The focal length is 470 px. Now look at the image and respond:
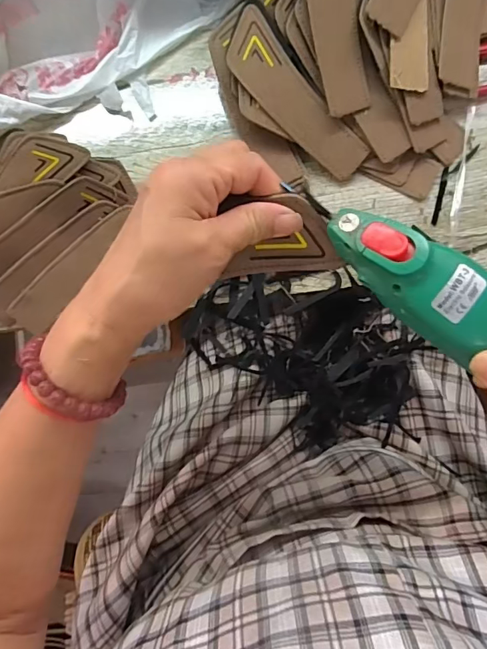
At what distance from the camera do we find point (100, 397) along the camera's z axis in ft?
0.810

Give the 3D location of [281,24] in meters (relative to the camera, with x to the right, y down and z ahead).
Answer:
(0.031, -0.244, 0.366)

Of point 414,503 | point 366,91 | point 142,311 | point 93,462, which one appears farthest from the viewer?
point 93,462

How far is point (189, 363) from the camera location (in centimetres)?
45.0

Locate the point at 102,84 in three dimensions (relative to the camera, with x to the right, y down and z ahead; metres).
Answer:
(-0.132, -0.225, 0.421)

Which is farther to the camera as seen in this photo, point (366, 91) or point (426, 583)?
point (366, 91)

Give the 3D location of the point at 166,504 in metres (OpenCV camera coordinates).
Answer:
(-0.060, 0.139, 0.374)

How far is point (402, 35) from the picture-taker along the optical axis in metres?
0.359

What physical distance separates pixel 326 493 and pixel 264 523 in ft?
0.160

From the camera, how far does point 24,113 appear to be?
0.420m

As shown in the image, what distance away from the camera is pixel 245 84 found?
0.382 m

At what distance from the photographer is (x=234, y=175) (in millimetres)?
225

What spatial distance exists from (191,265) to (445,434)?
300 mm

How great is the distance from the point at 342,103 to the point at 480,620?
35.2 cm

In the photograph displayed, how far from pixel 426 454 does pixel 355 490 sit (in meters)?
0.101

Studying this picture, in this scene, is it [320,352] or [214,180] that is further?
[320,352]

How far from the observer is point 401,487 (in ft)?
1.084

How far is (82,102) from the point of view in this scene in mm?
431

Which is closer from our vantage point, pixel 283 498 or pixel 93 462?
pixel 283 498

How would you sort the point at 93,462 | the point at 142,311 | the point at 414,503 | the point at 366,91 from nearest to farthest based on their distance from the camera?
1. the point at 142,311
2. the point at 414,503
3. the point at 366,91
4. the point at 93,462

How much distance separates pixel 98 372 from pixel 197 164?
0.370 ft

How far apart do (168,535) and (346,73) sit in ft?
1.320

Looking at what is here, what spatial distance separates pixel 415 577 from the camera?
235mm
